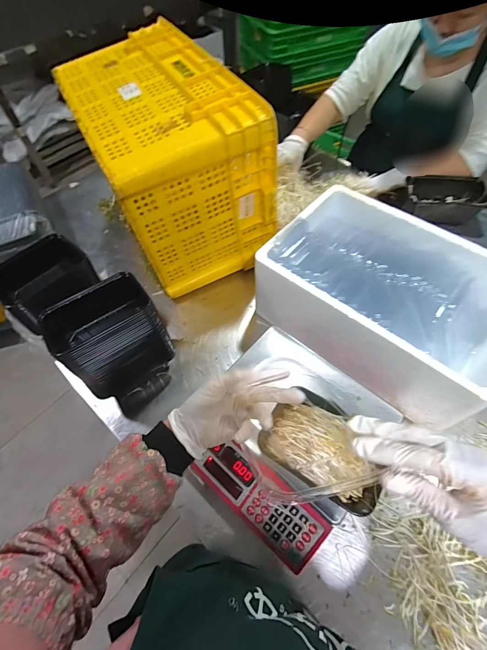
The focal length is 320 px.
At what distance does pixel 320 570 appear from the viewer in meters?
0.524

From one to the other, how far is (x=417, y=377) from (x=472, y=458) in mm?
346

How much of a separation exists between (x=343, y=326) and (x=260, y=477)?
1.037 ft

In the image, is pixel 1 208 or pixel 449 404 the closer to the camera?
pixel 449 404

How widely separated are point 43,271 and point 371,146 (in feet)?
3.375

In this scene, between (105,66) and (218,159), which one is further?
(105,66)

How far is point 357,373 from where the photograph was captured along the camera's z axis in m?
0.656

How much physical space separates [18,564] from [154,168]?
1.804ft

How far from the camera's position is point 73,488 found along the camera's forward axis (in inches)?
13.92

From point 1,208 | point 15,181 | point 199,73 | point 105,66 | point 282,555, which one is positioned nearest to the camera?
point 282,555

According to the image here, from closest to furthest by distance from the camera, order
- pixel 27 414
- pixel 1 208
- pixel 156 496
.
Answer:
pixel 156 496
pixel 1 208
pixel 27 414

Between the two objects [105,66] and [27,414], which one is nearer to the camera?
[105,66]

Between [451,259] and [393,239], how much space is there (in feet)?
0.405

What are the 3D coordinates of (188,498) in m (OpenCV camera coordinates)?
(-0.103, 0.321, 0.591)

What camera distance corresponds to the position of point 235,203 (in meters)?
0.697

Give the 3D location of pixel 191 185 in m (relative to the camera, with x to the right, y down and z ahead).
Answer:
(-0.102, -0.271, 0.619)

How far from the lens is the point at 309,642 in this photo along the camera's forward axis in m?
0.288

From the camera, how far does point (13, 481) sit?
1341 mm

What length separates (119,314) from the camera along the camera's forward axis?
0.643 m

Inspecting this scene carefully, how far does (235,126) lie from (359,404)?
53.9 cm

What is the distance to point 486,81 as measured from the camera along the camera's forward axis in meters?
0.801

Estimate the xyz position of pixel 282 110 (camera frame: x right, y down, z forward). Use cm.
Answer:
(13.2, -72.9, 108.2)

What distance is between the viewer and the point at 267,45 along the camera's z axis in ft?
5.256
